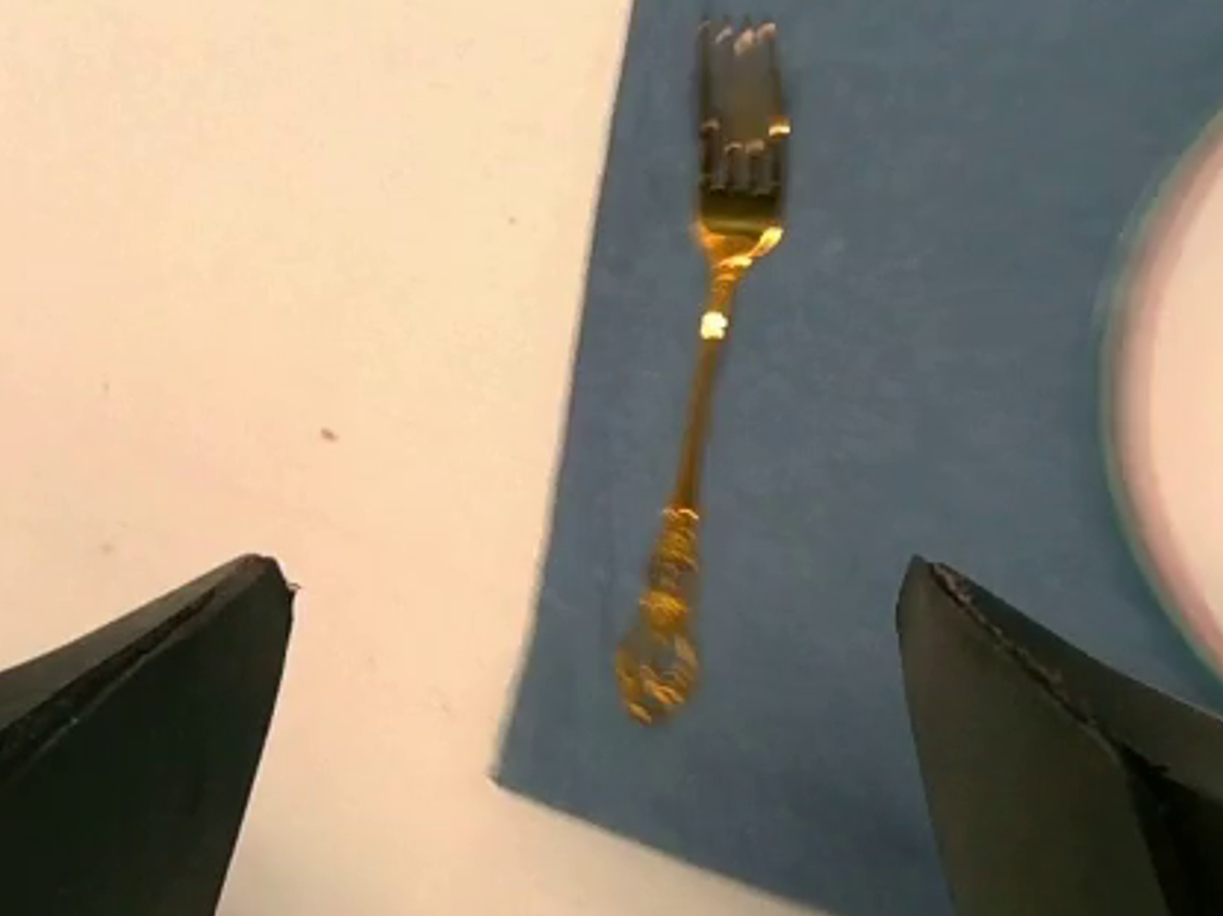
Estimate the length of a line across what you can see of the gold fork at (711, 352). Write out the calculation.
Actual span ≈ 20.1 cm
Edges: (663, 716), (755, 24)
Apparent span = √((755 - 663)² + (716 - 24)²) = 698 px
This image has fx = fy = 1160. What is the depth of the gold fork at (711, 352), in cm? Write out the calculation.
Depth = focal length · actual span / apparent span = 1160 · 20.1 / 698 = 33.4 cm
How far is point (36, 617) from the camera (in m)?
0.471
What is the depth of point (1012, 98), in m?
0.295
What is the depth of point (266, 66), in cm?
41.4
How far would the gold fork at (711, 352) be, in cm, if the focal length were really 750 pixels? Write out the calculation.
Depth = focal length · actual span / apparent span = 750 · 20.1 / 698 = 21.6 cm
